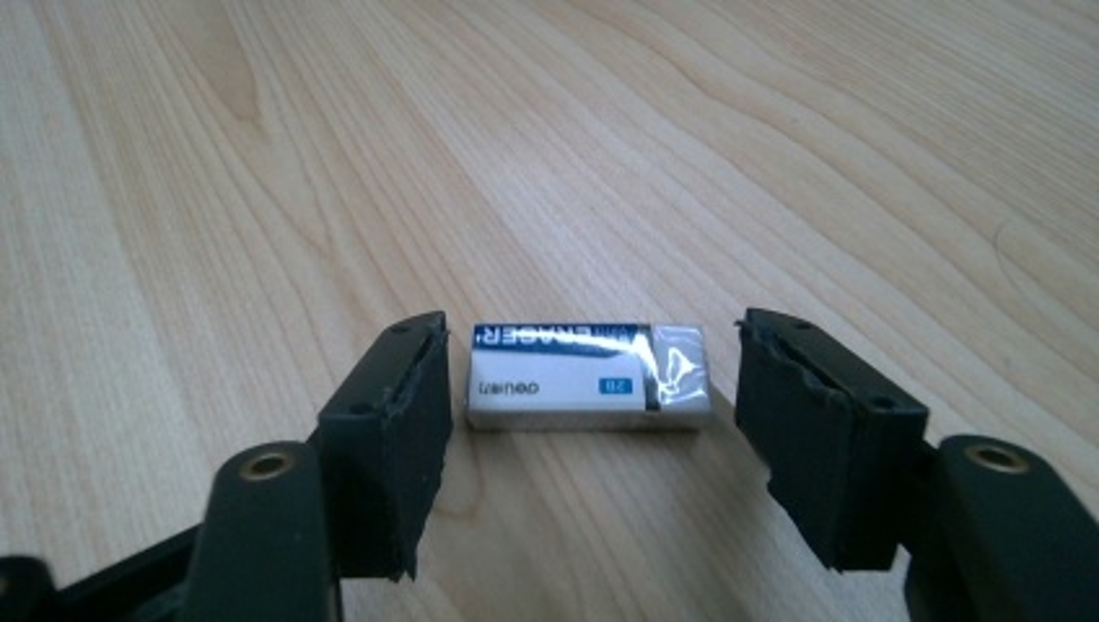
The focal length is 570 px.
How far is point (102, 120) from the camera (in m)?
0.150
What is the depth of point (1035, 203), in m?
0.135
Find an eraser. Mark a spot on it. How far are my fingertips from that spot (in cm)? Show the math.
Where the fingertips would meet: at (593, 343), depth ≈ 11.2 cm
Eraser: at (563, 377), depth ≈ 10.3 cm
Forward = object depth - fingertip depth = 10.3 - 11.2 = -0.9 cm
Right of the fingertips ≈ -0.6 cm
Down from the fingertips ≈ 0.6 cm
Distance = √(forward² + right² + down²) = √((-0.9)² + (-0.6)² + 0.6²) = 1.2 cm
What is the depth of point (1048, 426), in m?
0.108
